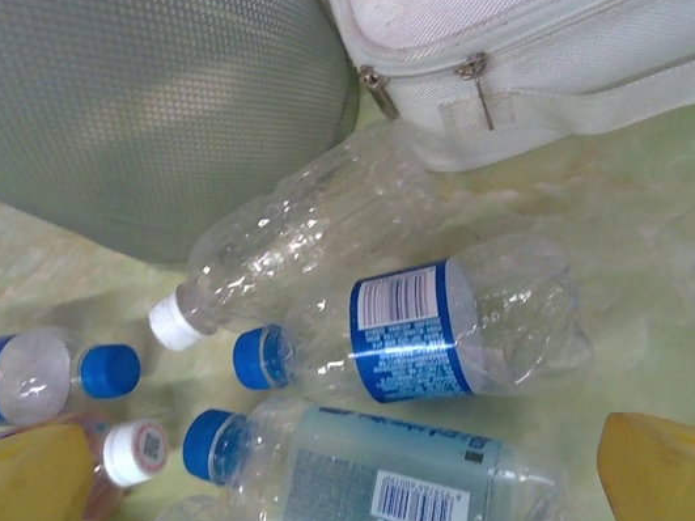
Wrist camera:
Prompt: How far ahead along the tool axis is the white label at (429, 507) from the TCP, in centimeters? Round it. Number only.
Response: 5

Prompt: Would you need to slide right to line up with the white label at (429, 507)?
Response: Yep

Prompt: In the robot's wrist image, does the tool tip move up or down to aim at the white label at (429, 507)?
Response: down

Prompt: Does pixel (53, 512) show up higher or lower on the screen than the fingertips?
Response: Lower

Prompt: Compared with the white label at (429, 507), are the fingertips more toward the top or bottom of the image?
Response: Top

